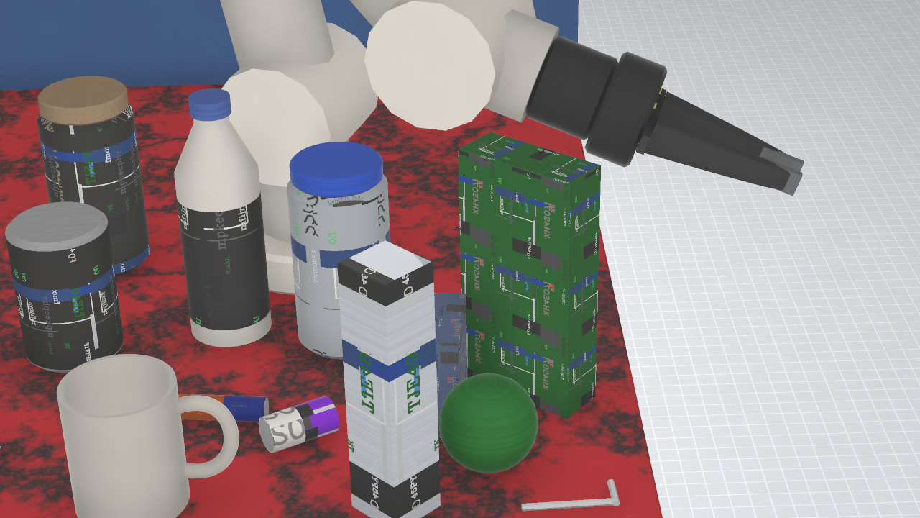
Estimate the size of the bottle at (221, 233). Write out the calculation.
True size ≈ 20.0 cm
Edge pixels: (208, 88), (232, 346)
Size in pixels = √((232 - 208)² + (346 - 88)²) = 259 px
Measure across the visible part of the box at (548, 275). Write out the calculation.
True size ≈ 10.1 cm
Edge pixels: (460, 273), (597, 277)
Size in pixels = √((597 - 460)² + (277 - 273)²) = 137 px
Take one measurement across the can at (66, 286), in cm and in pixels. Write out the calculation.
True size ≈ 7.3 cm
Edge pixels: (15, 295), (115, 278)
Size in pixels = √((115 - 15)² + (295 - 278)²) = 101 px
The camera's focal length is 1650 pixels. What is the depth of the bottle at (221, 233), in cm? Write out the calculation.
Depth = focal length × true size / size in pixels = 1650 × 20.0 / 259 = 127.4 cm
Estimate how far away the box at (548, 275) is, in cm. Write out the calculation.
Depth = focal length × true size / size in pixels = 1650 × 10.1 / 137 = 121.6 cm
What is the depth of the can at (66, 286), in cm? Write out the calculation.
Depth = focal length × true size / size in pixels = 1650 × 7.3 / 101 = 119.3 cm
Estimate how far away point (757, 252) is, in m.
2.968
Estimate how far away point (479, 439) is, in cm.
107.7
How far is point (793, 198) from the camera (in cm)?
315.5
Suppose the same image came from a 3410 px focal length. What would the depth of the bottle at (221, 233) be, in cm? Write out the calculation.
Depth = focal length × true size / size in pixels = 3410 × 20.0 / 259 = 263.3 cm
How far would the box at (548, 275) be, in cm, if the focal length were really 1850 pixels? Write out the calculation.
Depth = focal length × true size / size in pixels = 1850 × 10.1 / 137 = 136.4 cm
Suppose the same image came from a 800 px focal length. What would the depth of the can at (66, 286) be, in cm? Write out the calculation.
Depth = focal length × true size / size in pixels = 800 × 7.3 / 101 = 57.8 cm
